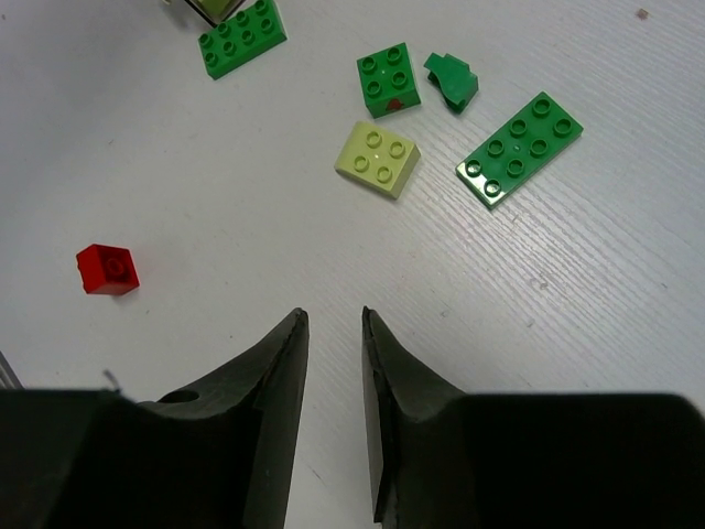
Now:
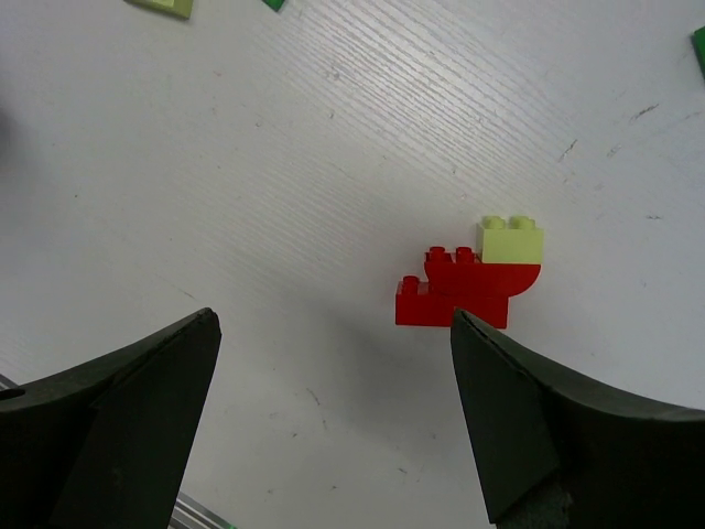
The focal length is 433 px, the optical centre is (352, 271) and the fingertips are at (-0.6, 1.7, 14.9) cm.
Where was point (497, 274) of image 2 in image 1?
out of view
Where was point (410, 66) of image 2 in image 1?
[635, 294]
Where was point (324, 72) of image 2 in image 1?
[531, 278]
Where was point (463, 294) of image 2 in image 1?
out of view
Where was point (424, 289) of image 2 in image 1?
out of view
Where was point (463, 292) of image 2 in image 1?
out of view
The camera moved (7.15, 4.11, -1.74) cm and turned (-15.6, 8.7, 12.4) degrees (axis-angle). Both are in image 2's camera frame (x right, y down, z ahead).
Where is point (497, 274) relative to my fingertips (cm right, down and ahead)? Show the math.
In image 1: out of view, so can't triangulate
Estimated depth: about 24.0 cm
Right of the camera = (x - centre x) * depth / focal length = (497 - 352) * 24.0 / 433 = 8.0 cm
Down from the camera = (y - centre y) * depth / focal length = (274 - 271) * 24.0 / 433 = 0.2 cm
Offset = (right, down, depth) - fingertips = (8.0, 0.2, 24.0) - (-0.6, 1.7, 14.9) = (8.6, -1.5, 9.1) cm
Would the fingertips close on that exact spot? no
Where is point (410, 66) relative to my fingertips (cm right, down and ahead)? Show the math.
In image 1: (635, 294)
Lens distortion: small
Without the rotation = (635, 294) rotated by (15.6, -8.7, -12.4) degrees = (544, 126)
Shift in x = 544 - 410 = 134 px
Pixels from centre = 544 - 352 = 192 px
Depth = (focal length * move right - pixels from centre * move ahead) / shift = (433 * 7.15 - 192 * (-1.74)) / 134 = (3095.95 - (-334.08)) / 134 = 3430.03 / 134 = 25.6 cm
Right of the camera = (x - centre x) * depth / focal length = (410 - 352) * 25.6 / 433 = 3.4 cm
Down from the camera = (y - centre y) * depth / focal length = (66 - 271) * 25.6 / 433 = -12.1 cm
Offset = (right, down, depth) - fingertips = (3.4, -12.1, 25.6) - (-0.6, 1.7, 14.9) = (4.0, -13.8, 10.7) cm
Would the fingertips close on that exact spot? no
